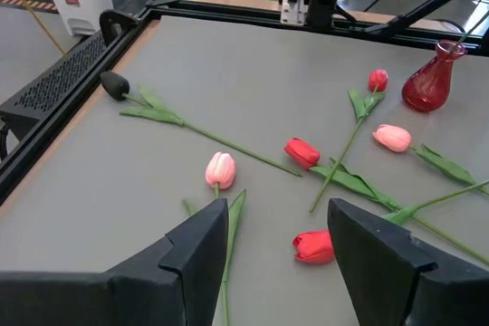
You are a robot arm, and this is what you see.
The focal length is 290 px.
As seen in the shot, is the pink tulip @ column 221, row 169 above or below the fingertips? above
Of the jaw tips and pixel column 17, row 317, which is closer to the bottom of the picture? pixel column 17, row 317
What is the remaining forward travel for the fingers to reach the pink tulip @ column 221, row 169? 0.221 metres
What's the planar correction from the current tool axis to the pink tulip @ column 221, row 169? left: 0.048 metres, down: 0.065 metres
